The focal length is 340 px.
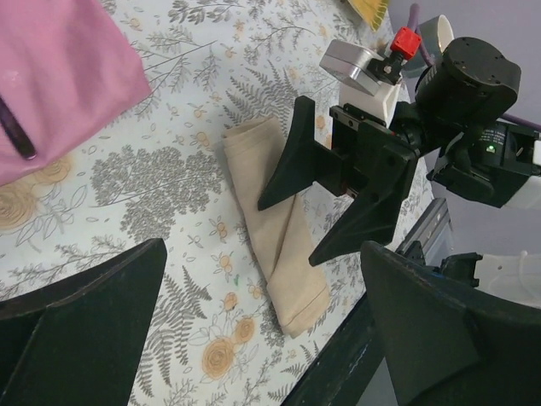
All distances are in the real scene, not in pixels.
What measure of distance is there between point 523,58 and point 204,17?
0.598 metres

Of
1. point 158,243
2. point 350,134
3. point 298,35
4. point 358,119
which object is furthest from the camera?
point 298,35

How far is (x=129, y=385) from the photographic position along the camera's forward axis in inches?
4.36

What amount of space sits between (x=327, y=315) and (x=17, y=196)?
0.391 m

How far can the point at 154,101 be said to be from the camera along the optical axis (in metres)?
0.311

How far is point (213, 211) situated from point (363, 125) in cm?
17.0

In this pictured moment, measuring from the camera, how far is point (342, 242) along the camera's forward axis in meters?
0.297

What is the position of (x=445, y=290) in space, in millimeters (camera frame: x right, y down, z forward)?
(46, 23, 88)

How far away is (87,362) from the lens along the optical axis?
84 millimetres

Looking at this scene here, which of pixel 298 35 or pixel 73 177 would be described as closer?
pixel 73 177

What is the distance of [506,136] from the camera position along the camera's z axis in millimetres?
324

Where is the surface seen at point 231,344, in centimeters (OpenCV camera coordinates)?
(-4.2, 15.1, 35.5)

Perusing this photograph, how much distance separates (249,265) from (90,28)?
26.8 centimetres

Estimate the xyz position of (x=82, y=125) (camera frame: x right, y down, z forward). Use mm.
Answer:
(-145, -60, 255)

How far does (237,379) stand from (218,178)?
0.217m

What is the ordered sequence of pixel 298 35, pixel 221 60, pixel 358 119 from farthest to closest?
1. pixel 298 35
2. pixel 221 60
3. pixel 358 119

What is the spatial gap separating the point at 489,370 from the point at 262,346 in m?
0.351

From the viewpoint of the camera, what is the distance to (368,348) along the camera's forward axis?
545 millimetres

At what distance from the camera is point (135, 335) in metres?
0.116

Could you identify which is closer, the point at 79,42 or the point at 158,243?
the point at 158,243

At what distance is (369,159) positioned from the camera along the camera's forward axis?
294 mm

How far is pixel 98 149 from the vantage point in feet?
0.897

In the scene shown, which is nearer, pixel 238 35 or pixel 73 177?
pixel 73 177
